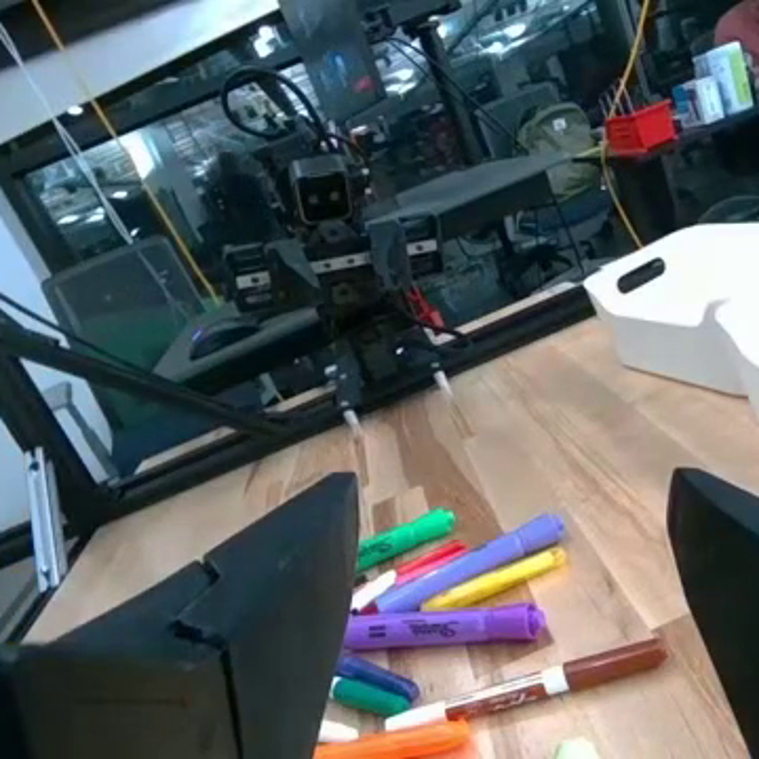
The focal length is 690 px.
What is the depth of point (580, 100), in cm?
336.2
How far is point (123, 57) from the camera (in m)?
2.804
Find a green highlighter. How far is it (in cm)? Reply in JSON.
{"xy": [433, 526], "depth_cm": 46.6}
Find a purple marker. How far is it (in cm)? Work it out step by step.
Pixel: (536, 536)
Edge pixels: (381, 611), (562, 522)
Apparent size = sqrt((562 - 381)^2 + (611 - 522)^2) = 202 px
True size: about 11.9 cm
Distance = focal length * true size / apparent size = 690 * 11.9 / 202 = 40.6 cm
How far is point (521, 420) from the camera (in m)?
0.585
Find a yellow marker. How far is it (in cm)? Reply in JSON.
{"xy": [498, 580], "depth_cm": 38.9}
